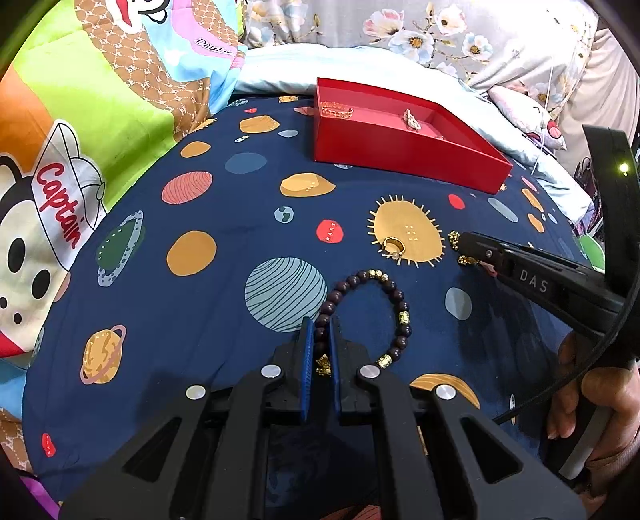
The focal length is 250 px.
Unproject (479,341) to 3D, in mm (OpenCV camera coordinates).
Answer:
(106, 54, 133)

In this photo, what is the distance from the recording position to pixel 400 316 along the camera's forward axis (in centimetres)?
13.7

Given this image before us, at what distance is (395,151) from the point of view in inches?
8.61

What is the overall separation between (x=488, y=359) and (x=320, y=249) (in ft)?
0.45

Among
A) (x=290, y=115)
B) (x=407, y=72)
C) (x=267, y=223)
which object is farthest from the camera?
(x=407, y=72)

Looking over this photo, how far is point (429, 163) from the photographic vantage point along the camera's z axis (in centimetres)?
22.8

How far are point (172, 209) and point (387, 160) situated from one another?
205 mm

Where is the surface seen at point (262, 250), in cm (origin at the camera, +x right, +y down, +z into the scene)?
(-3.7, -0.6, 15.6)

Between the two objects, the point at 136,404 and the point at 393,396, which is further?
the point at 136,404

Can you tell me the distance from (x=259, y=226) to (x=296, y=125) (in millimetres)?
196

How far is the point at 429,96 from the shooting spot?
47.4 centimetres

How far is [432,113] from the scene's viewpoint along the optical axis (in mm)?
379

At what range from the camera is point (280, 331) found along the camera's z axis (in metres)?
0.12

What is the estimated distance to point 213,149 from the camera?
9.26 inches

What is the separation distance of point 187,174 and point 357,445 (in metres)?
0.25

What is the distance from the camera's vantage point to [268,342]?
0.12 metres

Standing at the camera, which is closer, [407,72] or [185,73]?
[185,73]
